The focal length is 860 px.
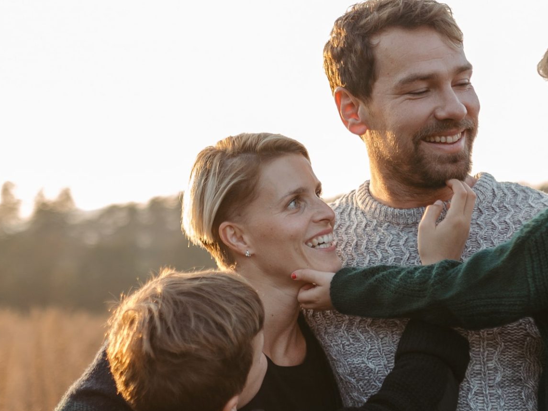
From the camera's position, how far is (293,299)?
8.70 ft

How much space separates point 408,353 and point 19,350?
6.48 m

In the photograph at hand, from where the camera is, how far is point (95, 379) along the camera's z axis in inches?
90.6

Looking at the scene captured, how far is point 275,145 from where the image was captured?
8.75 feet

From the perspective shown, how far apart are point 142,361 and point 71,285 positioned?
19.8 metres

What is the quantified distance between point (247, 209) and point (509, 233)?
80 cm

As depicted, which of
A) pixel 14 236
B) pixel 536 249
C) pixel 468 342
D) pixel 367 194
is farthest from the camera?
pixel 14 236

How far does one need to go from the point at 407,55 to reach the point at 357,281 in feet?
2.86

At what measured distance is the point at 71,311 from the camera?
14.4 m

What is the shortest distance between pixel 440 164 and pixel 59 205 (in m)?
18.4

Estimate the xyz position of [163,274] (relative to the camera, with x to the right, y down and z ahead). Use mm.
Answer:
(-289, 181, 2220)

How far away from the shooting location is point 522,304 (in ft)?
6.82

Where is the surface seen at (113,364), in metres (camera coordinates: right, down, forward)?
(-0.38, 0.38, 2.02)

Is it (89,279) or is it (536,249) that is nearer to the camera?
(536,249)

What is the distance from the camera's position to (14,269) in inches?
822

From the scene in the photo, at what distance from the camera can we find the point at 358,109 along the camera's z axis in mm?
3119

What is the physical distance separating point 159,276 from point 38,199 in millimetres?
18428

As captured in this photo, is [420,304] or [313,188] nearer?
[420,304]

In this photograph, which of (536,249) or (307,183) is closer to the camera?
(536,249)

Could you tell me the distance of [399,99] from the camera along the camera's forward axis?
291 cm

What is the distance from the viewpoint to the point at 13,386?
568 cm

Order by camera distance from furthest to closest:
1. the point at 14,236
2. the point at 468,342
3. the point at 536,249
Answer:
the point at 14,236
the point at 468,342
the point at 536,249

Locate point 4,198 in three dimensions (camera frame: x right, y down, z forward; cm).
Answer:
(-585, -15, 1824)
